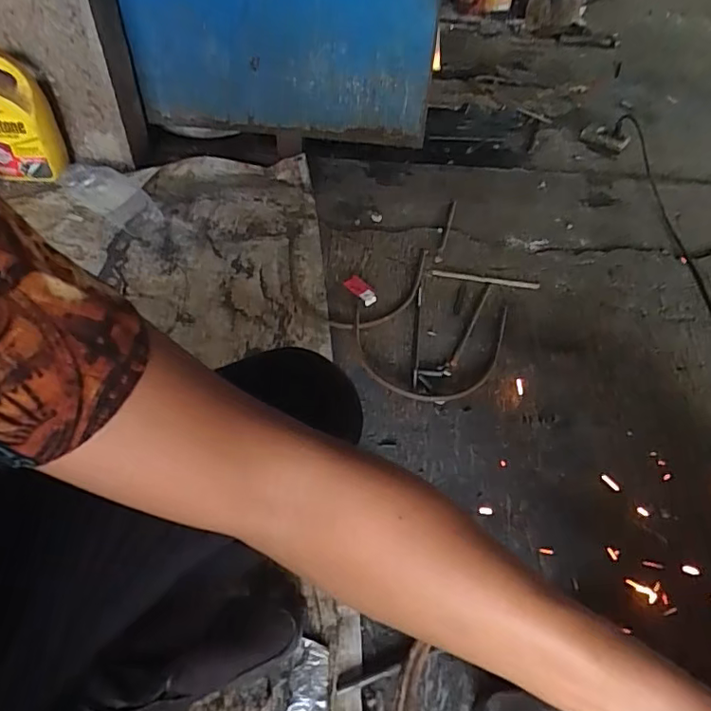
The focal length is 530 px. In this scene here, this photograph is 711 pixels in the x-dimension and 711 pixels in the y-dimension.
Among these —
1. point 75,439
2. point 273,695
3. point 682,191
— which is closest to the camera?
point 75,439

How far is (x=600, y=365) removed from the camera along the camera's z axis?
98.8cm

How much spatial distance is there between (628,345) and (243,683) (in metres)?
0.871

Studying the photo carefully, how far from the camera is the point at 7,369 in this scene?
0.198 metres

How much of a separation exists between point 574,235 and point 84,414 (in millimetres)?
1252

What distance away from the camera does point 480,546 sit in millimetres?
276

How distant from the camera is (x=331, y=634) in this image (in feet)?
2.278

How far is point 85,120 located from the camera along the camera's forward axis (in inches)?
54.50

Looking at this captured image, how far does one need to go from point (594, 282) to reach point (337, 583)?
3.436ft

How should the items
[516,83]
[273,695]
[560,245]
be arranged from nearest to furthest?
[273,695] < [560,245] < [516,83]

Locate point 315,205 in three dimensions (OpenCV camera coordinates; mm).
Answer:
(-103, -383, 1360)

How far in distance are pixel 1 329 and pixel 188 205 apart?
1228 millimetres

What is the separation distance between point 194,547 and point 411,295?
2.574 feet

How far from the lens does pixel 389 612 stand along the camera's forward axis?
0.282 meters

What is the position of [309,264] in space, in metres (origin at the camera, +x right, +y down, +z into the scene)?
(-0.102, -0.203, 1.182)

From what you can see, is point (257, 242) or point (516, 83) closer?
point (257, 242)

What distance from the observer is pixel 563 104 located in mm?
1712

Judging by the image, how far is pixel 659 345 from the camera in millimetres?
1029

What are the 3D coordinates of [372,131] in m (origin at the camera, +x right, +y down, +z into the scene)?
(0.043, -0.584, 1.391)

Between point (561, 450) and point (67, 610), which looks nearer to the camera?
point (67, 610)

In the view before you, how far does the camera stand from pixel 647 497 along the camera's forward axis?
0.823 meters

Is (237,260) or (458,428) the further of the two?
(237,260)

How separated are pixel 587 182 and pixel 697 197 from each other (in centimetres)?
27.4
